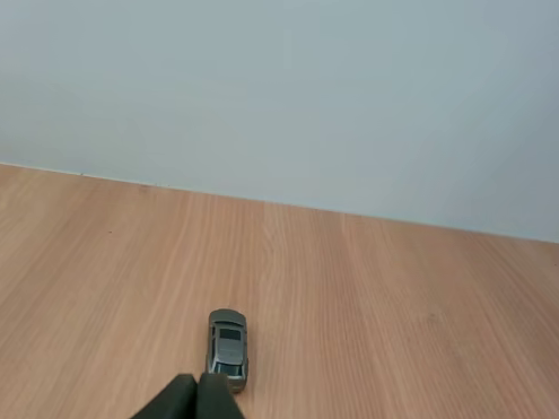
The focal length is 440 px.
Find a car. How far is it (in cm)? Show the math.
Location: (228, 324)
Edges: (208, 350), (245, 350)
Apparent span = 245 - 208 = 37 px
Physical span ≈ 2.3 cm
Depth = focal length * physical span / apparent span = 440 * 2.3 / 37 = 27.4 cm
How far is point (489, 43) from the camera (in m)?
0.39
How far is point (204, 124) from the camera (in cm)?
44.2
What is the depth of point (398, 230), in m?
0.47
